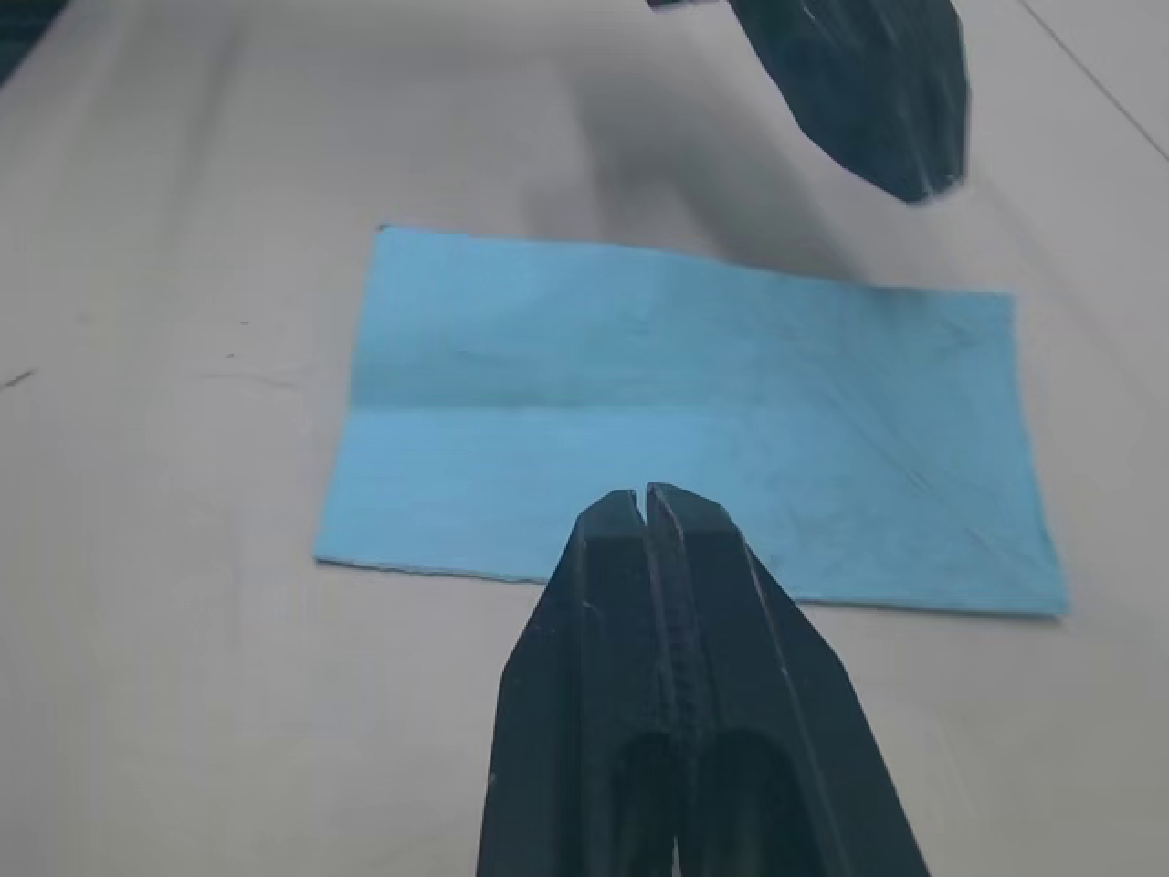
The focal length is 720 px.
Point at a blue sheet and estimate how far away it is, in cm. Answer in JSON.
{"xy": [534, 379], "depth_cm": 16.3}
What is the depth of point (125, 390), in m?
0.153
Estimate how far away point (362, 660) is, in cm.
12.9
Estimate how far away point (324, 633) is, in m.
0.131
